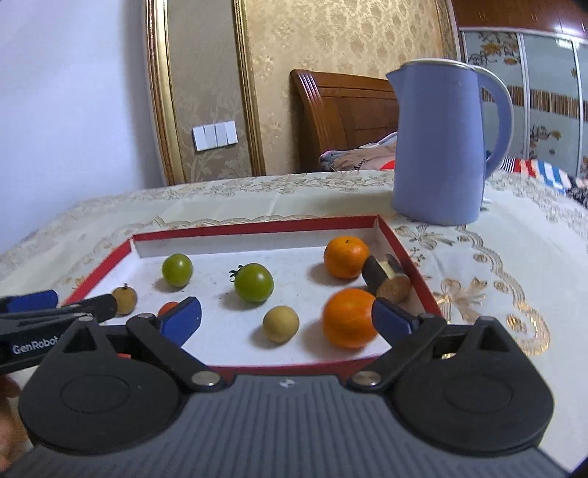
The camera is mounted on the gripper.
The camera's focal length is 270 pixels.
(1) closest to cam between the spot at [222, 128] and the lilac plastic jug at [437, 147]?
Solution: The lilac plastic jug at [437, 147], by the look of it.
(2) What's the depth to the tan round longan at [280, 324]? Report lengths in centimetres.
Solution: That's 18.6 cm.
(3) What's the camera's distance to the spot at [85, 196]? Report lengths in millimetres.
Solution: Depth: 801 mm.
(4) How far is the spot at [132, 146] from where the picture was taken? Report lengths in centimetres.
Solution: 86.8 cm from the camera.
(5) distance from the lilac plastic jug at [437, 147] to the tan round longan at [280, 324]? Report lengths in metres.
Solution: The distance is about 0.301 m.
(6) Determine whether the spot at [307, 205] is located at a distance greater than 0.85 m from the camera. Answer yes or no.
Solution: No.
